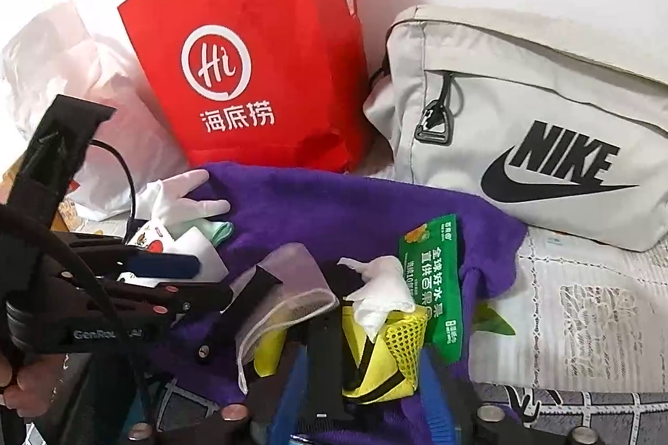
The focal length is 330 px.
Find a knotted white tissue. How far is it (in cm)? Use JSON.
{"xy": [383, 293], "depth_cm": 19.1}
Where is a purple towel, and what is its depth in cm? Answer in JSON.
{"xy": [339, 215], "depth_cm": 30.1}
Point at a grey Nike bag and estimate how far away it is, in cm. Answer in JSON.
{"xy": [547, 117], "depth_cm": 20.2}
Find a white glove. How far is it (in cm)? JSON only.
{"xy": [161, 201], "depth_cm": 26.9}
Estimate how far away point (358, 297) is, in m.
0.20
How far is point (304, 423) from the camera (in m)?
0.16
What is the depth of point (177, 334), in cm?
24.2
